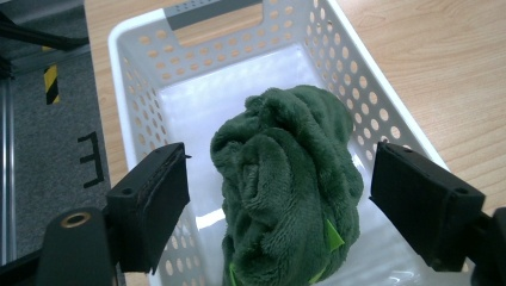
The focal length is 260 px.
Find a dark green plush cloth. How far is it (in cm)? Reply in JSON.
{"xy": [282, 157], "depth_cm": 13.1}
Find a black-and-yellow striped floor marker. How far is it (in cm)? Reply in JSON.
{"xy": [51, 70], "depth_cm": 103.3}
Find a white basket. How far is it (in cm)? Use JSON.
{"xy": [183, 86], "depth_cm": 25.9}
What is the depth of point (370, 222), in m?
0.204
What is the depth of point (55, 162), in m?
0.896
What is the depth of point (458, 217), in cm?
6.6
